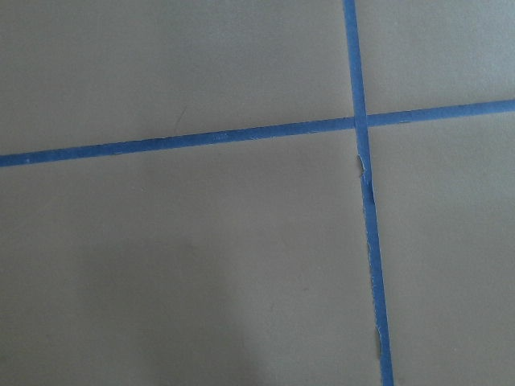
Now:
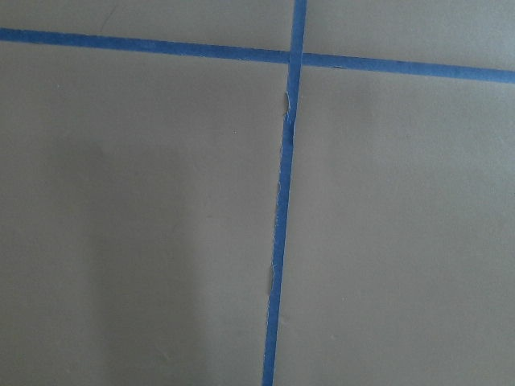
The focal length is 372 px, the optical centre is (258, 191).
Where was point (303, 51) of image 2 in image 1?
[367, 113]
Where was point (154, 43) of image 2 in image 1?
[226, 134]
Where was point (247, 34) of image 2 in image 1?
[311, 108]
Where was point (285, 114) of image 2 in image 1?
[361, 175]
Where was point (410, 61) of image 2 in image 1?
[471, 103]
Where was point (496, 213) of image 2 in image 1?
out of view
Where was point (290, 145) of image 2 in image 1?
[372, 204]
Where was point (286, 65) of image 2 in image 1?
[354, 129]
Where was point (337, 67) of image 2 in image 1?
[402, 122]
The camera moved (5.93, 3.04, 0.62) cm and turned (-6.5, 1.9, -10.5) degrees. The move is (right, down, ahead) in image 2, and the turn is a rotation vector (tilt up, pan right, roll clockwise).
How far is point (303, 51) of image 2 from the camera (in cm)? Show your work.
Match in image 1: (367, 113)
Lens distortion: small
With the camera's turn undone = (367, 113) rotated by (6.5, -1.9, 10.5) degrees = (373, 90)
Disparity in x = 373 − 303 = 70 px
Pixels from centre = 373 − 258 = 115 px
Depth = (focal length × move right − pixels from centre × move ahead) ÷ disparity = (372 × 5.93 − 115 × 0.62) ÷ 70 = (2205.96 − 71.3) ÷ 70 = 2134.66 ÷ 70 = 30.5 cm
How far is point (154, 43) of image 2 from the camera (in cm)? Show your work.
Match in image 1: (226, 134)
Lens distortion: small
With the camera's turn undone = (226, 134) rotated by (6.5, -1.9, 10.5) degrees = (228, 84)
Disparity in x = 228 − 154 = 74 px
Pixels from centre = 228 − 258 = -30 px
Depth = (focal length × move right − pixels from centre × move ahead) ÷ disparity = (372 × 5.93 − (-30) × 0.62) ÷ 74 = (2205.96 − (-18.6)) ÷ 74 = 2224.56 ÷ 74 = 30.1 cm
